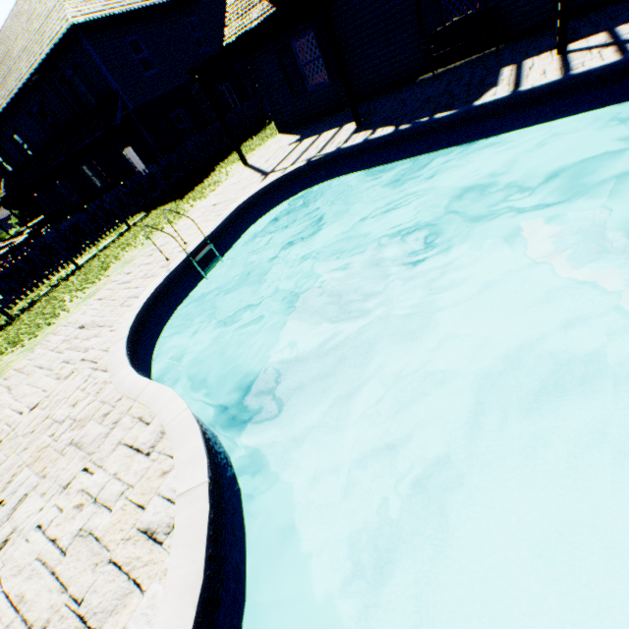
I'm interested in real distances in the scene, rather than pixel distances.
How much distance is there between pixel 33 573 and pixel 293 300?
6867 millimetres

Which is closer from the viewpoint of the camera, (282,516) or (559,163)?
(282,516)

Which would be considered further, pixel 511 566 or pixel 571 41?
pixel 571 41

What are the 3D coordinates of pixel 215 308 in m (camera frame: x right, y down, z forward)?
(-2.52, -0.16, 8.02)

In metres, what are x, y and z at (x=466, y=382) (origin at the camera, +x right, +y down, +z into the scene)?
(2.47, 1.11, 5.12)

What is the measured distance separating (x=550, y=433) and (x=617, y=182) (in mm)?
5129

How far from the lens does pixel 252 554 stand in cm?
295

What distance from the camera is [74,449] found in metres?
3.90

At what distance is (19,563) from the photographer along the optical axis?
300 centimetres

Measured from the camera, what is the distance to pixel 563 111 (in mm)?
6055

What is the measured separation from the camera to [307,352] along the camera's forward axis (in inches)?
281

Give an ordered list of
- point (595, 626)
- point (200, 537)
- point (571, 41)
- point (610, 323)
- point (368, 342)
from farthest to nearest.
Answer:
point (571, 41)
point (368, 342)
point (610, 323)
point (595, 626)
point (200, 537)

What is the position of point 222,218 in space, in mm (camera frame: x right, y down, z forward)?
(-2390, -2492, 8180)

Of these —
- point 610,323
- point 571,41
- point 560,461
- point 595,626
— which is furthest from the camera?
point 571,41

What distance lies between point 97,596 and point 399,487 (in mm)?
3514

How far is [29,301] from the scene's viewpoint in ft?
35.2

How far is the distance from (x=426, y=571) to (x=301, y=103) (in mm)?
14752

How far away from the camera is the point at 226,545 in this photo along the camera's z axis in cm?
268

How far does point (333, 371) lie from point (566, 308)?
4.23 m

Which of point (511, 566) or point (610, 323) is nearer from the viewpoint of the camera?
point (511, 566)

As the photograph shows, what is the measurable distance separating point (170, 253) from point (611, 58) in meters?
9.77

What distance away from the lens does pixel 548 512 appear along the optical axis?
364 cm

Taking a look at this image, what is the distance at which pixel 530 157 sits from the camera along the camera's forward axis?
22.3 ft
